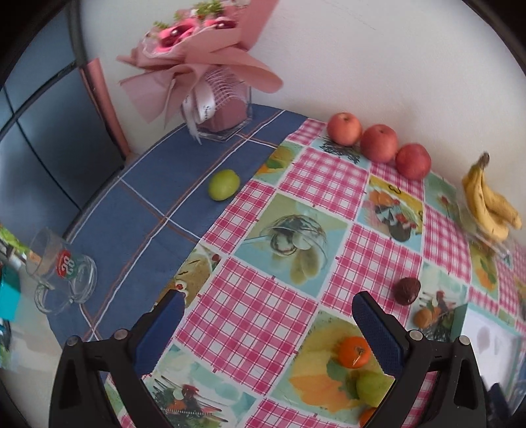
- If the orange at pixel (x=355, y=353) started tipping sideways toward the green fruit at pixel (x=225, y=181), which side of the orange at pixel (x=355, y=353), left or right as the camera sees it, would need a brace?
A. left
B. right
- A. left
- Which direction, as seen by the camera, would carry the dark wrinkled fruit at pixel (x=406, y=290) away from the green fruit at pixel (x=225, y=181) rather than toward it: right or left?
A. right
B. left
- A. right
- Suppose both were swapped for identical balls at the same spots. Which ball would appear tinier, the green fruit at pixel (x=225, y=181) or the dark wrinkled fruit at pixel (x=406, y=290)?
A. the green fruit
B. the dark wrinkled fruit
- A. the green fruit
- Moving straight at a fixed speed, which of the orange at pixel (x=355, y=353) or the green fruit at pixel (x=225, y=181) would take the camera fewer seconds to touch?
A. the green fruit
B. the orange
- B. the orange
